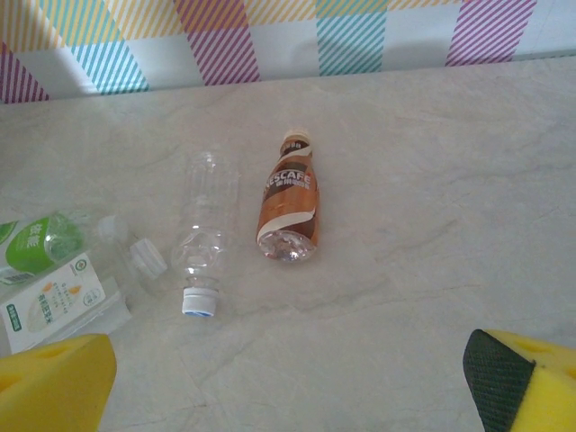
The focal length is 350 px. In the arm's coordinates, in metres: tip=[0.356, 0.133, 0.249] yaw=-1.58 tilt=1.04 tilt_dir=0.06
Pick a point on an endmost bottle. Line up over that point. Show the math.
Endmost bottle: pixel (201, 252)
Where the gripper would land: (323, 415)
Error right in the image: about -0.102 m
Error up in the image: about 0.131 m
Image right, in the arm's axes = (cos(yaw), sin(yaw)) = (cos(-1.58), sin(-1.58)) = (-0.009, -1.000)
Image up, in the arm's axes = (-sin(yaw), cos(yaw)) = (1.000, -0.009)
Move = error right * image right + error up * image up = -0.102 * (-0.009, -1.000) + 0.131 * (1.000, -0.009) = (0.132, 0.101) m
Target = tip + move = (0.356, 0.133) + (0.132, 0.101) = (0.488, 0.234) m
Distance to move = sqrt(0.132^2 + 0.101^2) = 0.166 m
Lined up to begin with (within 0.02 m)? 0.166 >= 0.02, so no
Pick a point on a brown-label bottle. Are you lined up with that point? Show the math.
Brown-label bottle: pixel (286, 236)
Where the gripper would land: (323, 415)
Error right in the image: about -0.021 m
Error up in the image: about 0.138 m
Image right, in the arm's axes = (cos(yaw), sin(yaw)) = (cos(-1.58), sin(-1.58)) = (-0.009, -1.000)
Image up, in the arm's axes = (-sin(yaw), cos(yaw)) = (1.000, -0.009)
Move = error right * image right + error up * image up = -0.021 * (-0.009, -1.000) + 0.138 * (1.000, -0.009) = (0.138, 0.020) m
Target = tip + move = (0.356, 0.133) + (0.138, 0.020) = (0.494, 0.153) m
Distance to move = sqrt(0.138^2 + 0.020^2) = 0.139 m
Lined up (within 0.02 m)? 0.139 >= 0.02, so no
